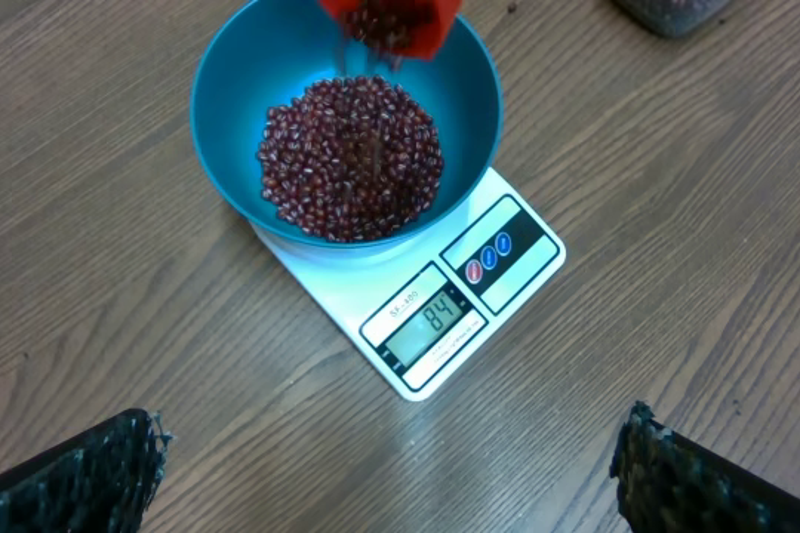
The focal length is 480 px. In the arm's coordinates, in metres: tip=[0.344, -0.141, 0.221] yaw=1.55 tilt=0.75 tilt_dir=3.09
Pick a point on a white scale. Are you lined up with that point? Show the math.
White scale: pixel (418, 295)
Going straight down, the gripper lands at: (381, 420)
Offset right in the image ≈ 0.022 m
Offset up in the image ≈ 0.078 m
Image right, in the arm's axes = (cos(yaw), sin(yaw)) = (cos(1.55), sin(1.55)) = (0.021, 1.000)
Image up, in the arm's axes = (-sin(yaw), cos(yaw)) = (-1.000, 0.021)
Move = offset right · image right + offset up · image up = 0.022 · (0.021, 1.000) + 0.078 · (-1.000, 0.021) = (-0.078, 0.024) m
Target = tip + move = (0.344, -0.141) + (-0.078, 0.024) = (0.266, -0.117) m
Distance to move = √((-0.078)² + 0.024²) = 0.082 m
Lined up (within 0.02 m)? 0.082 ≥ 0.02, so no
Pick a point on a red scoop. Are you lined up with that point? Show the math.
Red scoop: pixel (428, 36)
Going straight down, the gripper lands at: (381, 420)
Offset right in the image ≈ 0.014 m
Offset up in the image ≈ 0.142 m
Image right, in the arm's axes = (cos(yaw), sin(yaw)) = (cos(1.55), sin(1.55)) = (0.021, 1.000)
Image up, in the arm's axes = (-sin(yaw), cos(yaw)) = (-1.000, 0.021)
Move = offset right · image right + offset up · image up = 0.014 · (0.021, 1.000) + 0.142 · (-1.000, 0.021) = (-0.142, 0.017) m
Target = tip + move = (0.344, -0.141) + (-0.142, 0.017) = (0.202, -0.124) m
Distance to move = √((-0.142)² + 0.017²) = 0.143 m
Lined up (within 0.02 m)? 0.143 ≥ 0.02, so no
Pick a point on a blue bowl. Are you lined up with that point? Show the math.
Blue bowl: pixel (270, 54)
Going straight down, the gripper lands at: (381, 420)
Offset right in the image ≈ -0.073 m
Offset up in the image ≈ 0.218 m
Image right, in the arm's axes = (cos(yaw), sin(yaw)) = (cos(1.55), sin(1.55)) = (0.021, 1.000)
Image up, in the arm's axes = (-sin(yaw), cos(yaw)) = (-1.000, 0.021)
Move = offset right · image right + offset up · image up = -0.073 · (0.021, 1.000) + 0.218 · (-1.000, 0.021) = (-0.220, -0.068) m
Target = tip + move = (0.344, -0.141) + (-0.220, -0.068) = (0.124, -0.209) m
Distance to move = √((-0.220)² + (-0.068)²) = 0.230 m
Lined up (within 0.02 m)? 0.230 ≥ 0.02, so no
